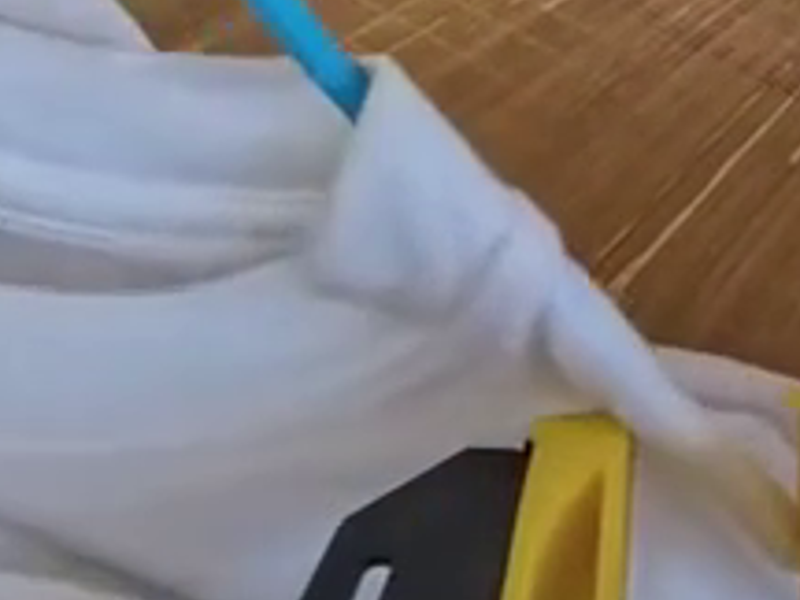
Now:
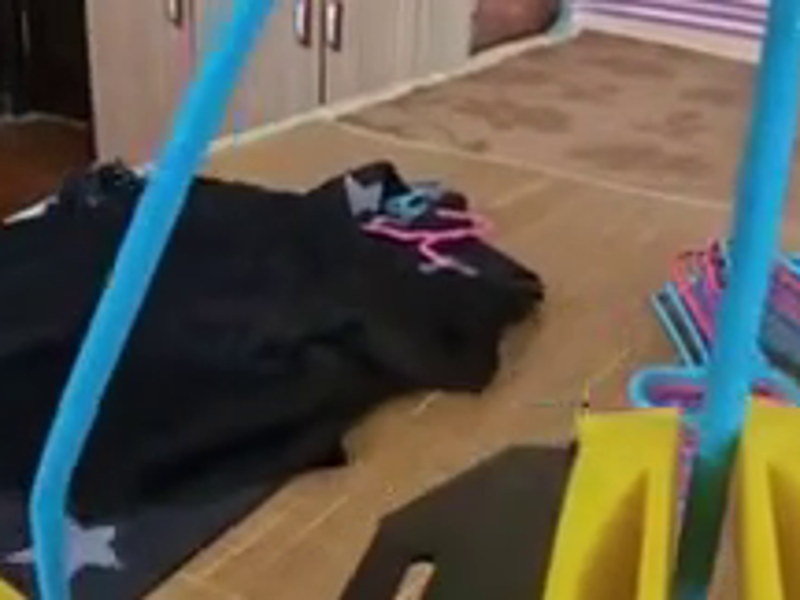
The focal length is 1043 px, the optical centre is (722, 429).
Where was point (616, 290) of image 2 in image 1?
out of view
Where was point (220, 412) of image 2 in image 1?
out of view
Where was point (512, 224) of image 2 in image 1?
out of view
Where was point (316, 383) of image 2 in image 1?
out of view
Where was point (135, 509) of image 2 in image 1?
out of view
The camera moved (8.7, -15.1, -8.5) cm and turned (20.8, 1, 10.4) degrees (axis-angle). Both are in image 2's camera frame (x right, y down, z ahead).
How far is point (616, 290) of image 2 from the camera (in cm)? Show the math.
Match in image 1: out of view, so can't triangulate
Estimated depth: about 116.5 cm
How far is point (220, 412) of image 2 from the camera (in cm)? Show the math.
Match in image 1: out of view, so can't triangulate
Estimated depth: about 77.7 cm
